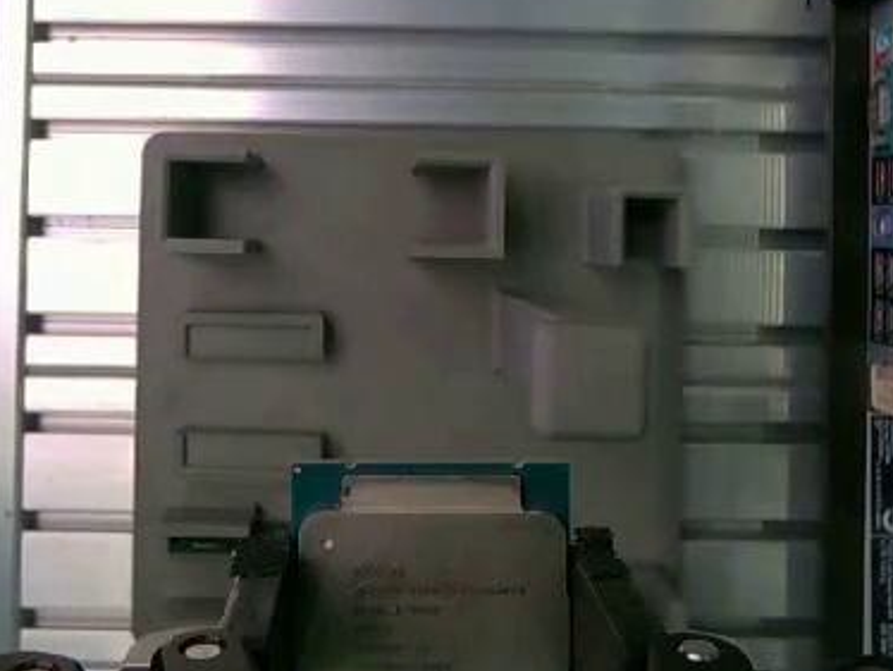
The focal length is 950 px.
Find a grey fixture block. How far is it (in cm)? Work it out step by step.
Pixel: (581, 368)
Endpoints: (570, 321), (570, 438)
Span in pixels = 438 - 321 = 117 px
True span: about 2.9 cm
Distance = focal length * true span / span in pixels = 950 * 2.9 / 117 = 23.5 cm
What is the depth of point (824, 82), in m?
0.390
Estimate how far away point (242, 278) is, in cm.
38.0
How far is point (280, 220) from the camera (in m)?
0.381
